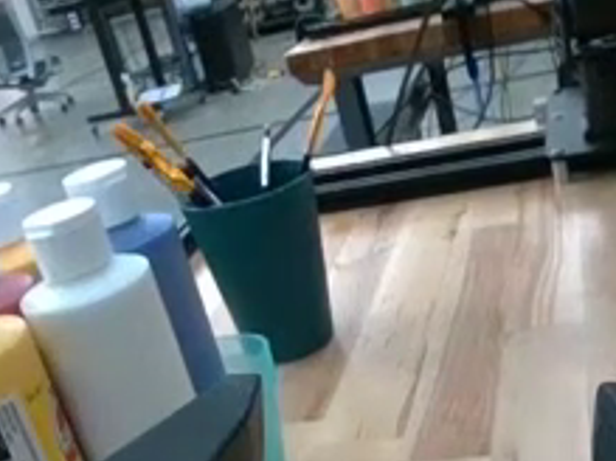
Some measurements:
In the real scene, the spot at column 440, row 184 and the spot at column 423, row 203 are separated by 3.5 cm, point to point.
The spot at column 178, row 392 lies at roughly 32.8 cm from the camera.
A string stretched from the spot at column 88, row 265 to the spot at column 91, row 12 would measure 438.1 cm.
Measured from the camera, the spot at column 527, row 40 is 122.3 cm away.
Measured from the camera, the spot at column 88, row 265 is 31.5 cm away.
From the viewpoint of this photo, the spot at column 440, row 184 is 67.2 cm away.
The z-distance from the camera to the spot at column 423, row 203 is 64.5 cm.
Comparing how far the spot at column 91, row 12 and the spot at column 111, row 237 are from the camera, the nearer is the spot at column 111, row 237.
